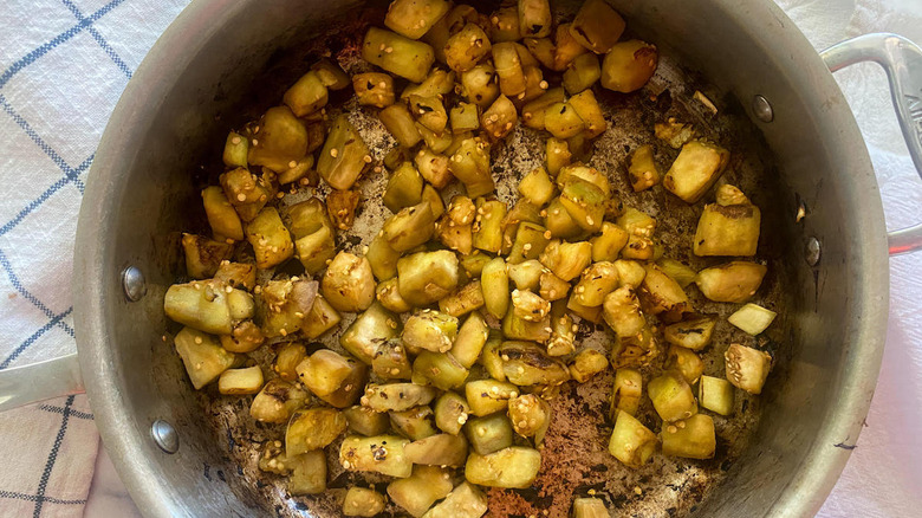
Do you know how wide the golden eggplant chunk located at (x=208, y=305) is? 2.0 cm
How long is the golden eggplant chunk located at (x=208, y=305) in reality? 3.6 cm
